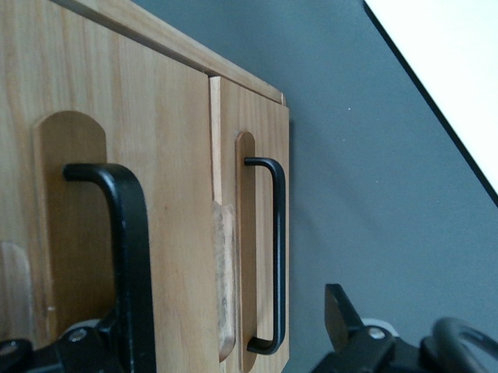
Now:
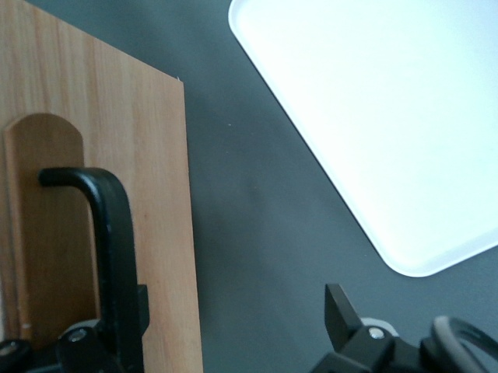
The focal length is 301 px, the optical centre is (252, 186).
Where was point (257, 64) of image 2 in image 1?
[392, 38]
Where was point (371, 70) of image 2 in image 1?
out of view
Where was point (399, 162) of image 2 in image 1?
out of view
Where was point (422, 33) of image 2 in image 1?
out of view
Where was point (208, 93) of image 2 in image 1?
[323, 73]
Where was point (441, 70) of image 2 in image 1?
out of view
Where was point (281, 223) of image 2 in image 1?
[407, 223]
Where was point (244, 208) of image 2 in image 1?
[361, 204]
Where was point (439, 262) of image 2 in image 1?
out of view
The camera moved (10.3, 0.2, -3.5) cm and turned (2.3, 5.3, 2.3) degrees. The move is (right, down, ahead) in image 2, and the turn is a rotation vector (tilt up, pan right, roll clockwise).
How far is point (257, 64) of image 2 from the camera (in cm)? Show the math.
Same point in image 1: (392, 38)
Lens distortion: small
With the camera's turn undone = (392, 38) rotated by (-2.3, -5.3, -2.3) degrees = (352, 53)
Parallax in x = 352 - 257 = 95 px
Pixels from centre = 352 - 252 = 100 px
Depth = (focal length * move right - pixels from centre * move ahead) / parallax = (301 * 10.3 - 100 * (-3.5)) / 95 = (3100.3 - (-350)) / 95 = 3450.3 / 95 = 36.3 cm
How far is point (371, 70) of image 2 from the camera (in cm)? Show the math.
Same point in image 1: out of view, so can't triangulate
Depth ≈ 31.8 cm
